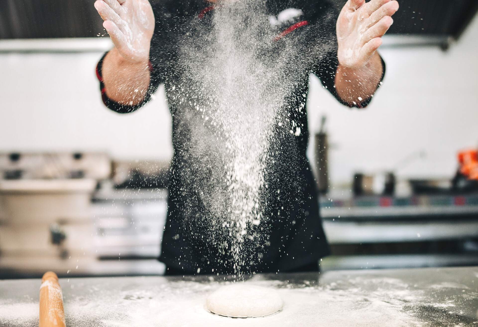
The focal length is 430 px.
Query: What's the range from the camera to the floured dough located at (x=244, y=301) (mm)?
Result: 857 millimetres
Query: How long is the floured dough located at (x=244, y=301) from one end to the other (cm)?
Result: 15.0 centimetres
